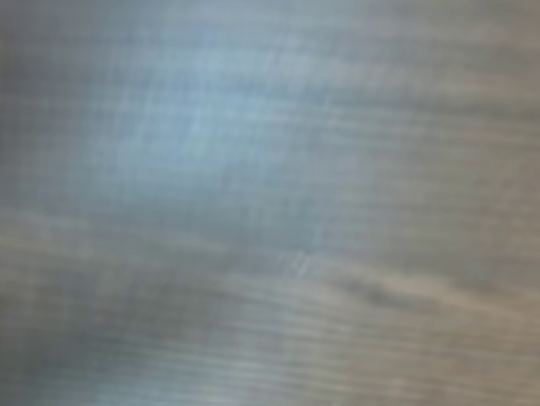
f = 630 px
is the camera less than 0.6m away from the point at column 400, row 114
yes
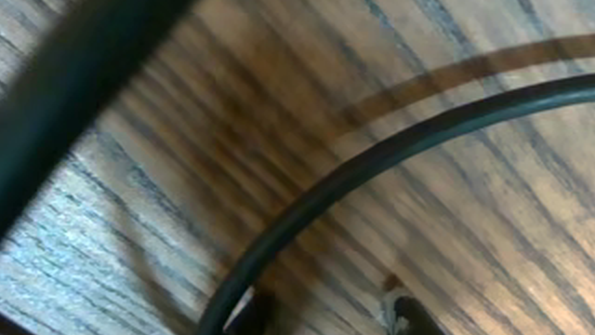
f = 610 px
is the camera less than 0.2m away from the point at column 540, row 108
yes
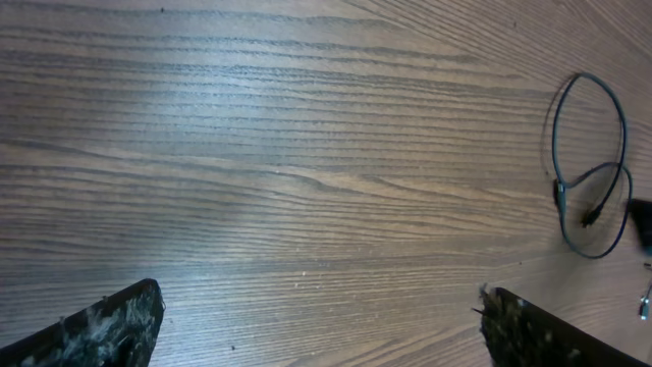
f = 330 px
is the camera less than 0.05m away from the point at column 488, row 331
no
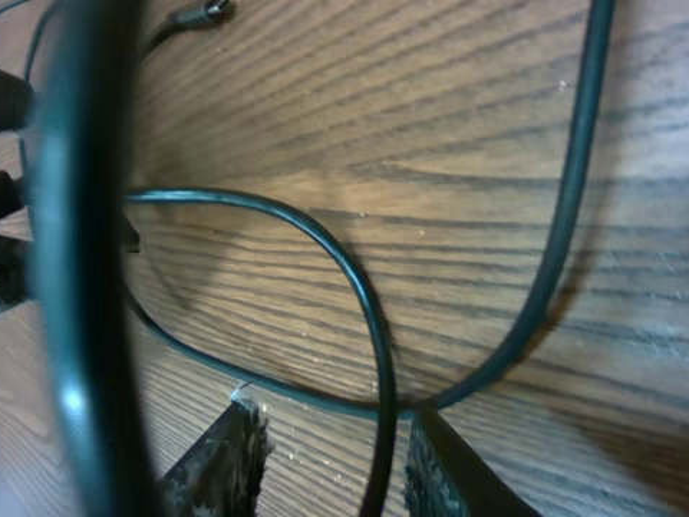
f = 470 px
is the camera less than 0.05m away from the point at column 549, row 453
no
